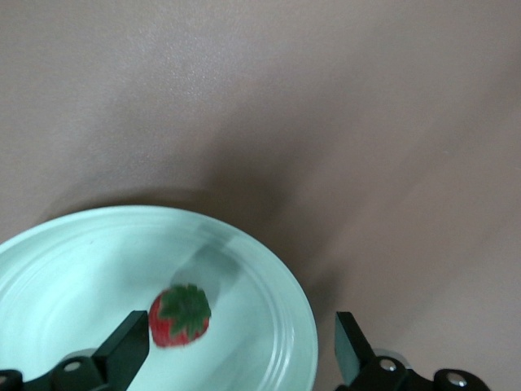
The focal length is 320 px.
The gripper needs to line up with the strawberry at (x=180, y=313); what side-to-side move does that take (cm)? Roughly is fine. left: 3 cm
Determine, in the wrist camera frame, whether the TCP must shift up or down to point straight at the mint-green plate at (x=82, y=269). up
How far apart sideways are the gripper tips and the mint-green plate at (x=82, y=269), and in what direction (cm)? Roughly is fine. left: 9 cm
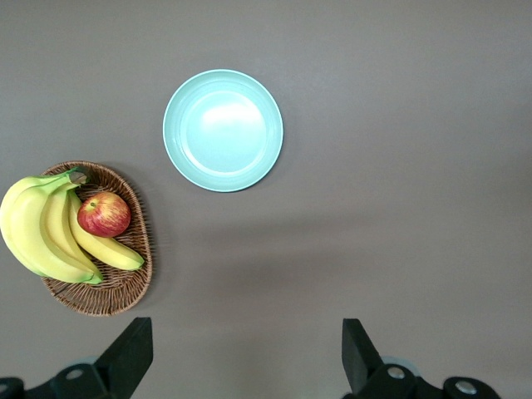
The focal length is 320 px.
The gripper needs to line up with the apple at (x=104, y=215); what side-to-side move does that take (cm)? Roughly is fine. left: 25 cm
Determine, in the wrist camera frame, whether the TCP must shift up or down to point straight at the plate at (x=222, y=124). up
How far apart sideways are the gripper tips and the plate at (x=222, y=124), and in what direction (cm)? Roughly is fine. left: 7 cm
